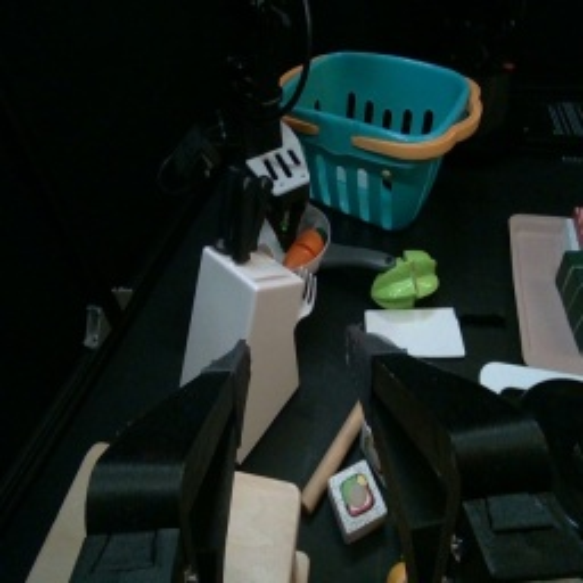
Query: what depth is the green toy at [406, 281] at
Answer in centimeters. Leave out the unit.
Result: 36.3
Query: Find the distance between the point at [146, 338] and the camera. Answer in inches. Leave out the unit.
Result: 15.5
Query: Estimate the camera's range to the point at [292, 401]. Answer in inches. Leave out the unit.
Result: 13.0
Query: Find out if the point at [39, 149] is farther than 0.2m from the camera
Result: yes
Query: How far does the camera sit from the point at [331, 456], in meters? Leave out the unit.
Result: 0.283
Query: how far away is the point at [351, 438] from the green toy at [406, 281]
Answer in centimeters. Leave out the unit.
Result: 13.9
